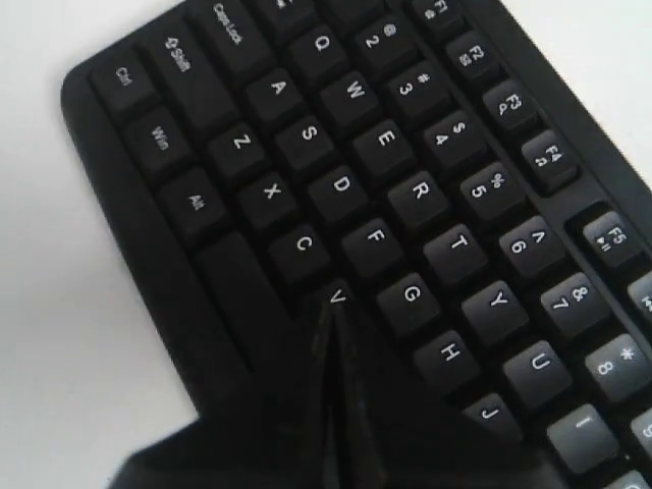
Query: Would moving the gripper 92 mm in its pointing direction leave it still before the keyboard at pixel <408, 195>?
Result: no
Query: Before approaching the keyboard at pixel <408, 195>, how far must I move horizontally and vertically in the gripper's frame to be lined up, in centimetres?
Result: right by 2 cm and up by 3 cm
